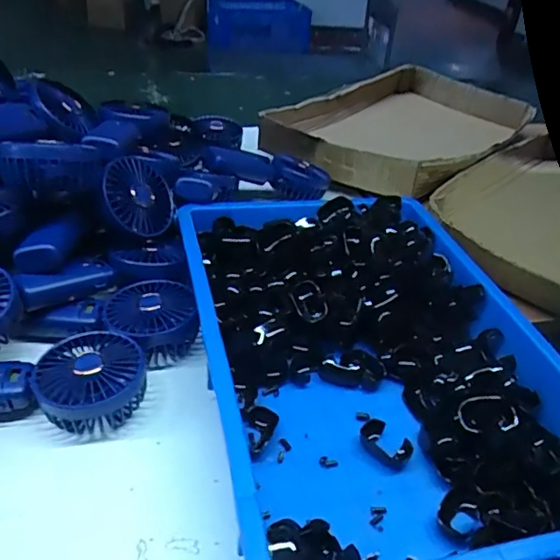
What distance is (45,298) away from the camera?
50.8cm

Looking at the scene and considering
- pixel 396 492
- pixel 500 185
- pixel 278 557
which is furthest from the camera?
pixel 500 185

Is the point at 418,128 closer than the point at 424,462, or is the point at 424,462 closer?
the point at 424,462

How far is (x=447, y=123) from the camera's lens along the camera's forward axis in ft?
4.006

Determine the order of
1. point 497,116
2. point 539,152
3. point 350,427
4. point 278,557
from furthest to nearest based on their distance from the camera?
point 497,116 → point 539,152 → point 350,427 → point 278,557

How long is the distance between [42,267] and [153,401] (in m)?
0.167

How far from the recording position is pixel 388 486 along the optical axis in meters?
0.427

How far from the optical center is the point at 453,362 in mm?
515

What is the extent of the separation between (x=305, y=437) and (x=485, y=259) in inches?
12.63

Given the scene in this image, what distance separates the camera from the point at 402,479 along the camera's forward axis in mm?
433

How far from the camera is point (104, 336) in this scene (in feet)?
1.575

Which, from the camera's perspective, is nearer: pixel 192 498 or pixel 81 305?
pixel 192 498

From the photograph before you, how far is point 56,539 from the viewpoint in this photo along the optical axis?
37.5 cm

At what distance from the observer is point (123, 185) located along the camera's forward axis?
0.571 meters

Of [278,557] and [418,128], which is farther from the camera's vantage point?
[418,128]

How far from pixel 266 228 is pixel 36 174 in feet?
0.767

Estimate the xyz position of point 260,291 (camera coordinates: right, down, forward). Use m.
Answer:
(-0.019, 0.012, 0.540)

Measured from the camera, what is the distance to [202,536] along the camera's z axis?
0.384 meters

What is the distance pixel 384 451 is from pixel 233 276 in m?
0.221

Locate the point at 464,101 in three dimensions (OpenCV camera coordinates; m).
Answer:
(0.405, -0.391, 1.213)

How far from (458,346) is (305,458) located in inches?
7.41

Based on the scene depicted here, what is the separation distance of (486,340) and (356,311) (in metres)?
0.124

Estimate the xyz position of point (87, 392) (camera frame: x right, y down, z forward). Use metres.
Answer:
(-0.153, 0.090, 0.439)
